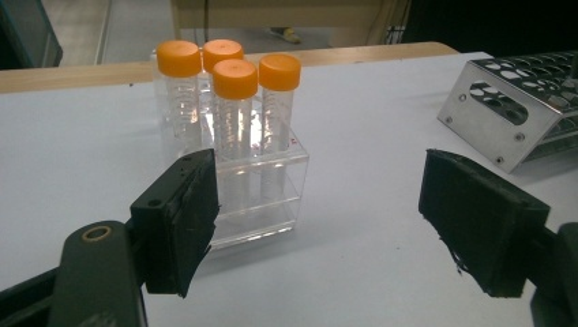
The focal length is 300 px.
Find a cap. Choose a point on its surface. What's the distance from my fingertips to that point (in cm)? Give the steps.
Where the fingertips would meet: at (315, 168), depth ≈ 11.2 cm
Cap: at (177, 52), depth ≈ 14.2 cm
Forward = object depth − fingertip depth = 14.2 − 11.2 = 3.0 cm
Right of the fingertips ≈ -6.3 cm
Down from the fingertips ≈ -5.5 cm
Straight-line distance = √(forward² + right² + down²) = √(3.0² + (-6.3)² + (-5.5)²) = 8.9 cm
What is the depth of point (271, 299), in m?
0.180
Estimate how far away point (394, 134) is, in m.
0.324
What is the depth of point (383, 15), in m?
1.611
